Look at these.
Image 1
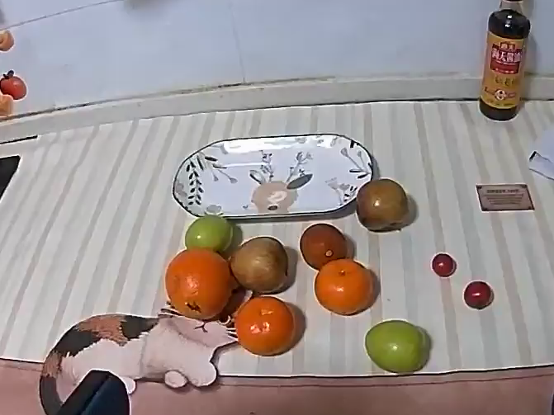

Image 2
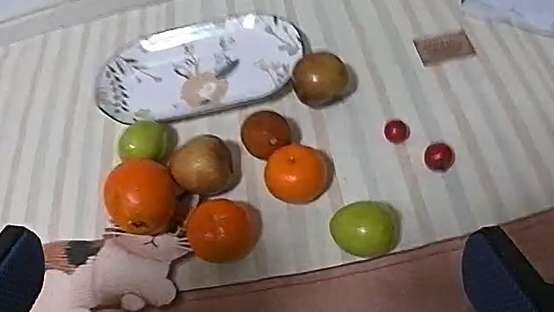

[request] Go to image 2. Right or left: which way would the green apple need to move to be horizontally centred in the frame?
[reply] left
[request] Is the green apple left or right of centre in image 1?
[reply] right
